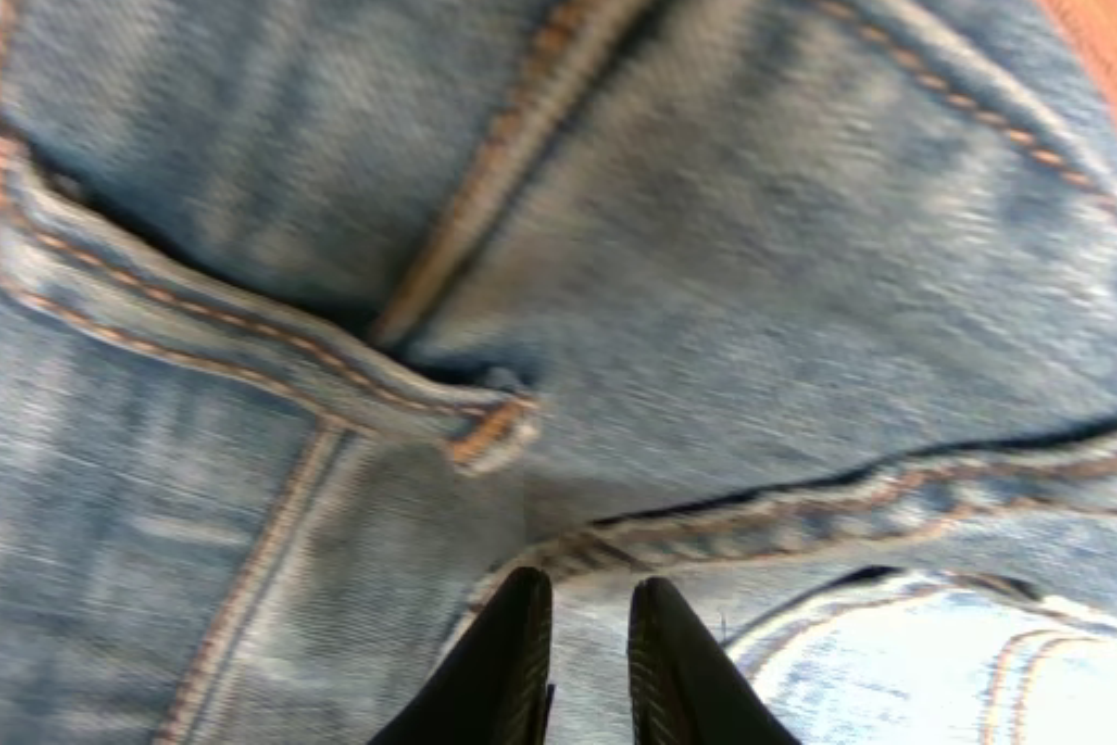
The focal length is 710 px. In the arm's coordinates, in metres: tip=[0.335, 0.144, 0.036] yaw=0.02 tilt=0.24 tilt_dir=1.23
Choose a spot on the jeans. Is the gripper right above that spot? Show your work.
Jeans: pixel (605, 274)
Spot straight below the gripper: (572, 481)
Gap right in the image: about 0.006 m
Gap up in the image: about 0.040 m
Image right, in the arm's axes = (cos(yaw), sin(yaw)) = (cos(0.02), sin(0.02)) = (1.000, 0.020)
Image up, in the arm's axes = (-sin(yaw), cos(yaw)) = (-0.020, 1.000)
Move = gap right * image right + gap up * image up = 0.006 * (1.000, 0.020) + 0.040 * (-0.020, 1.000) = (0.005, 0.040) m
Target = tip + move = (0.335, 0.144) + (0.005, 0.040) = (0.340, 0.184) m
Distance to move = sqrt(0.005^2 + 0.040^2) = 0.040 m
Lined up (within 0.02 m)? 0.040 >= 0.02, so no
